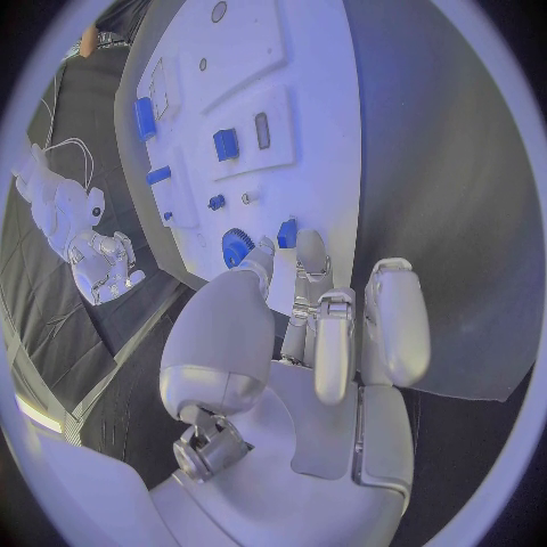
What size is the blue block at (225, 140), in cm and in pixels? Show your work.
Real span ≈ 2.3 cm
Edge pixels: (223, 130), (229, 158)
Span in pixels = √((229 - 223)² + (158 - 130)²) = 29 px
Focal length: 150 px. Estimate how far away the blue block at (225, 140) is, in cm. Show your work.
Distance = focal length · real span / span in pixels = 150 · 2.3 / 29 = 11.9 cm
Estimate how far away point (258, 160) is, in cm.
12.4
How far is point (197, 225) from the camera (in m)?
0.23
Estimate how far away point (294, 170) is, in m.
0.12
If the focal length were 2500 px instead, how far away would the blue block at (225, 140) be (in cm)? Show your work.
Distance = focal length · real span / span in pixels = 2500 · 2.3 / 29 = 198.3 cm
